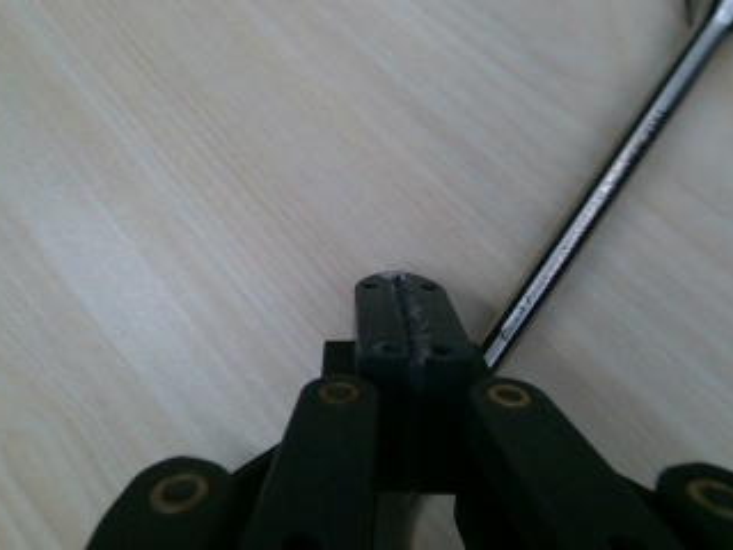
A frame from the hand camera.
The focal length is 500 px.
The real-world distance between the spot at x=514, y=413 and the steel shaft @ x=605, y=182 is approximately 6.7cm.
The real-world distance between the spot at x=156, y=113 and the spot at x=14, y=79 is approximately 4.3cm.
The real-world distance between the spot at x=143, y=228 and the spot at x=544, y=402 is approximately 9.9cm.
